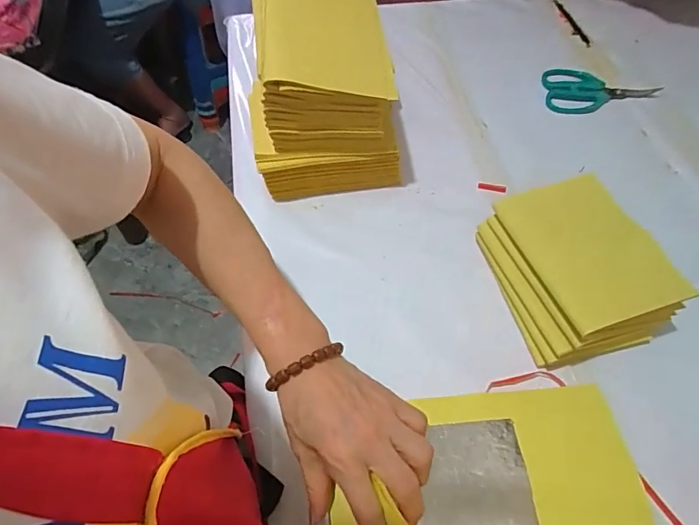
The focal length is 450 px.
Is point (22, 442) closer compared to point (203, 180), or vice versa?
point (22, 442)

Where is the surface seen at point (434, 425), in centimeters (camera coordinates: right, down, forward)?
(6.5, 12.6, 34.2)

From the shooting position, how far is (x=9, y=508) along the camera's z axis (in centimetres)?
12.8

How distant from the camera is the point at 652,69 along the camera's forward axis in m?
0.668

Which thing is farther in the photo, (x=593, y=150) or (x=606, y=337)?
(x=593, y=150)

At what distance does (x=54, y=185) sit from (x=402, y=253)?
0.364 meters

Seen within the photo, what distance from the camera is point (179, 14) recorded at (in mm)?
1515

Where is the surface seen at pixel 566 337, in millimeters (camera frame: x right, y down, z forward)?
(194, 68, 403)

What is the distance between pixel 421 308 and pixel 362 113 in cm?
21.6

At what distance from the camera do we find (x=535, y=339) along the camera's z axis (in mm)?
429

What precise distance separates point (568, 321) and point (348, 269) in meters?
0.227

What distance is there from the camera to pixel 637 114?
24.56 inches

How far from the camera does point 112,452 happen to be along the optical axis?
148 mm

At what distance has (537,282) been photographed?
439 mm

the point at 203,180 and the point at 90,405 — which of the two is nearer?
the point at 90,405

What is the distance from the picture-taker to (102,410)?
0.153 metres

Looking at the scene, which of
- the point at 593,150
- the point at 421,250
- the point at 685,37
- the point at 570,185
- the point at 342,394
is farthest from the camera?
the point at 685,37

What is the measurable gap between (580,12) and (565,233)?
1.677ft

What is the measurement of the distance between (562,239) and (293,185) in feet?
0.956

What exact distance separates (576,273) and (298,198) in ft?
1.006

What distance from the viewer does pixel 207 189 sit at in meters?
0.343

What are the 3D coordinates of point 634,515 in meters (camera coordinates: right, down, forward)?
(0.193, 0.171, 0.301)

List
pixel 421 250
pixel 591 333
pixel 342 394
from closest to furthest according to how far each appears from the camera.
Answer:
1. pixel 342 394
2. pixel 591 333
3. pixel 421 250
